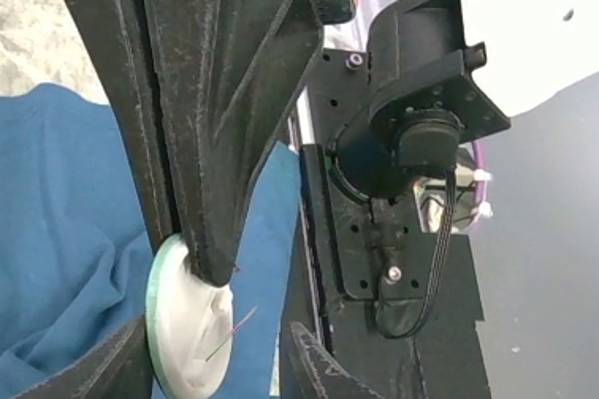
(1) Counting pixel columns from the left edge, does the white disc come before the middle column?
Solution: yes
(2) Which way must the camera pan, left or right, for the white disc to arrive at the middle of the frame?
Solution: left
